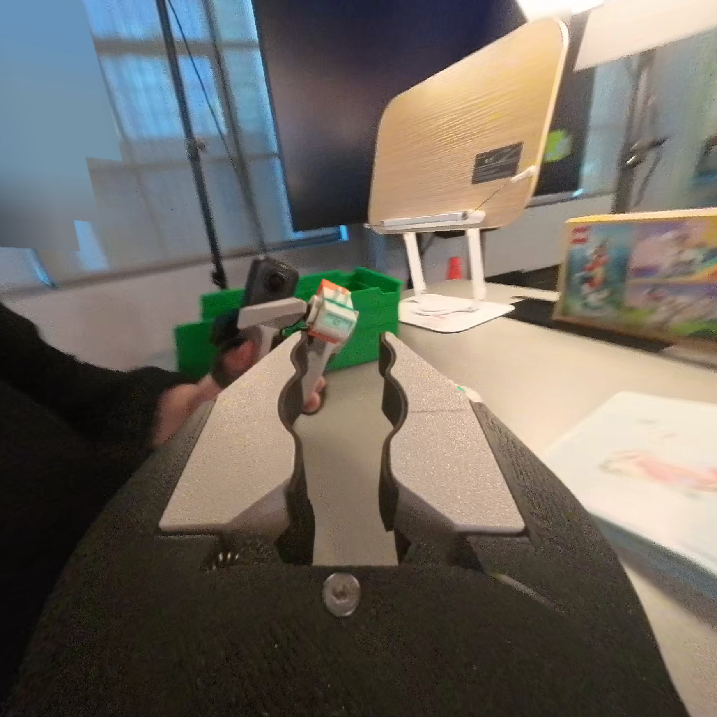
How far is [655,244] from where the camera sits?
1.290ft

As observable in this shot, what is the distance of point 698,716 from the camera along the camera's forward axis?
125 millimetres

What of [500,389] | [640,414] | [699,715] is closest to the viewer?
[699,715]

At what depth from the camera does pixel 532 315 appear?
1.783ft

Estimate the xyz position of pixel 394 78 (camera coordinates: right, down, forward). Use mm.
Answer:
(143, -1132, 1384)

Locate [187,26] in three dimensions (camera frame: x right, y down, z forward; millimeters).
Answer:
(-1133, -2179, 2193)

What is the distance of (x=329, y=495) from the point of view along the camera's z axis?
0.804 feet

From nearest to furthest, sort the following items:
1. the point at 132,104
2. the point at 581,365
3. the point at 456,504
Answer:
the point at 456,504, the point at 581,365, the point at 132,104

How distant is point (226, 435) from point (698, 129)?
5.927 meters

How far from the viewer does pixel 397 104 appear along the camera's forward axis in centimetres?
61.9

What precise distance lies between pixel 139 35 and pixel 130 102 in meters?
0.388

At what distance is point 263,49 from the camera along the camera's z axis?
1208 millimetres

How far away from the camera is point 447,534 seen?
0.063 metres

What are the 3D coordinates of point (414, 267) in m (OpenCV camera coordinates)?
(0.112, -0.179, 0.675)

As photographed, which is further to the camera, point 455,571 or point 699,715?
point 699,715

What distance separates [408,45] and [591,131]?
370.8 centimetres

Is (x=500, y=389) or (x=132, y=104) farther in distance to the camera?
(x=132, y=104)

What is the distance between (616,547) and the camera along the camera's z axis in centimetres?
18.7

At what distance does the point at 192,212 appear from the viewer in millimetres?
2505

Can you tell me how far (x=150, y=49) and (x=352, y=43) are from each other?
5.834ft

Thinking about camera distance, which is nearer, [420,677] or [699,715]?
[420,677]

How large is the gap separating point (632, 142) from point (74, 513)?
870 mm

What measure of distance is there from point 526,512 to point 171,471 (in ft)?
0.248
